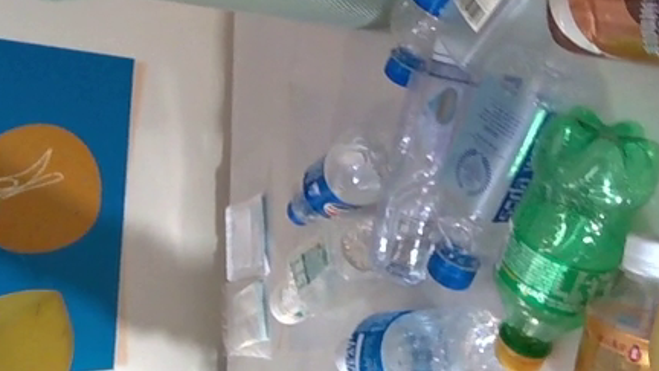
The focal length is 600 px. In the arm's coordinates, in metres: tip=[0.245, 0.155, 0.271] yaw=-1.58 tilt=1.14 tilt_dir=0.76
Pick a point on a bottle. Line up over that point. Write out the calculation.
Bottle: at (597, 170)
Where the gripper would land: right of the image
Offset right in the image ≈ -0.096 m
Offset up in the image ≈ 0.053 m
Image right, in the arm's axes = (cos(yaw), sin(yaw)) = (cos(-1.58), sin(-1.58)) = (-0.009, -1.000)
Image up, in the arm's axes = (-sin(yaw), cos(yaw)) = (1.000, -0.009)
Move = offset right × image right + offset up × image up = -0.096 × (-0.009, -1.000) + 0.053 × (1.000, -0.009) = (0.054, 0.096) m
New position = tip + move = (0.245, 0.155) + (0.054, 0.096) = (0.299, 0.251) m
Distance to move = √(0.054² + 0.096²) = 0.110 m
Lined up already (within 0.02 m)? 0.110 ≥ 0.02, so no
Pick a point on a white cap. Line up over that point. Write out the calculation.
White cap: at (649, 257)
Where the gripper would land: right of the image
Offset right in the image ≈ -0.082 m
Offset up in the image ≈ 0.011 m
Image right, in the arm's axes = (cos(yaw), sin(yaw)) = (cos(-1.58), sin(-1.58)) = (-0.009, -1.000)
Image up, in the arm's axes = (-sin(yaw), cos(yaw)) = (1.000, -0.009)
Move = offset right × image right + offset up × image up = -0.082 × (-0.009, -1.000) + 0.011 × (1.000, -0.009) = (0.012, 0.082) m
New position = tip + move = (0.245, 0.155) + (0.012, 0.082) = (0.257, 0.237) m
Distance to move = √(0.012² + 0.082²) = 0.083 m
Lined up already (within 0.02 m)? 0.083 ≥ 0.02, so no
